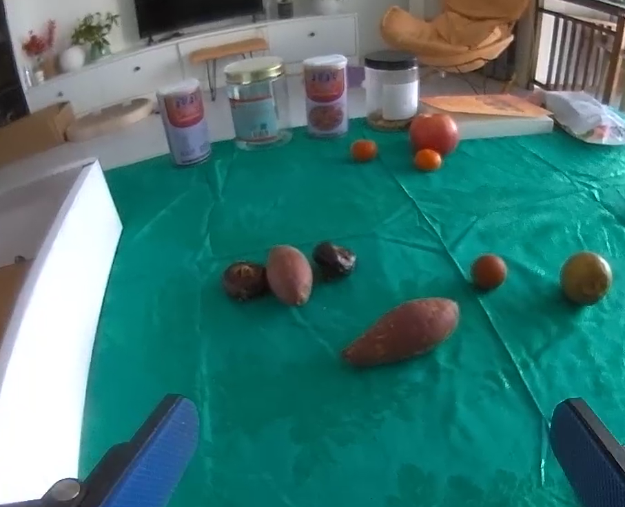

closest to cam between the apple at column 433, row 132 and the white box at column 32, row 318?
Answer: white box
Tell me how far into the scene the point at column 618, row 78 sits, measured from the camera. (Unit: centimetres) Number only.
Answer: 157.3
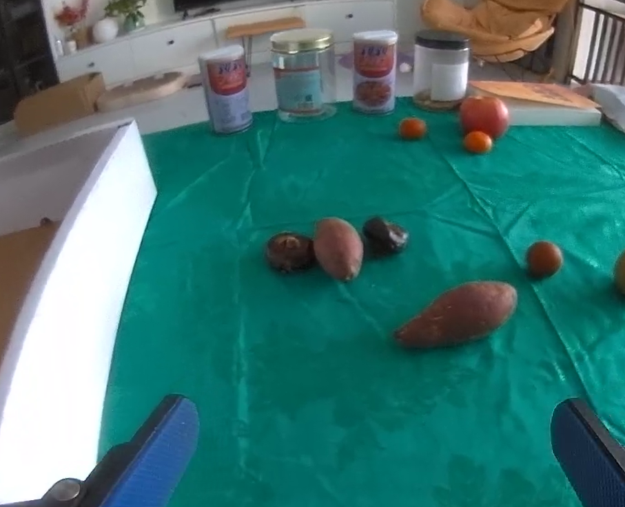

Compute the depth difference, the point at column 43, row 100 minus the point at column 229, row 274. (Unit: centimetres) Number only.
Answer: 186.6
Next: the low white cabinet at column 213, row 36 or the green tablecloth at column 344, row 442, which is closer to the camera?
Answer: green tablecloth
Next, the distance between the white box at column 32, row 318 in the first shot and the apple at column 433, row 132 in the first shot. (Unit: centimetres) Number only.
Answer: 50.0
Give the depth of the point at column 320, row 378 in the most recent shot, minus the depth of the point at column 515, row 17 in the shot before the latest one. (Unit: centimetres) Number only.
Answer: -165.6
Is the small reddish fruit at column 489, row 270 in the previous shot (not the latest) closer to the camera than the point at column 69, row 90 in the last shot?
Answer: Yes
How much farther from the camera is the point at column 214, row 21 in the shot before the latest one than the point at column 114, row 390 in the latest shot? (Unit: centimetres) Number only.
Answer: 227.2
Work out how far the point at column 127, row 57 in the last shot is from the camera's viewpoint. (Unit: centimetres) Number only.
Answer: 246.2
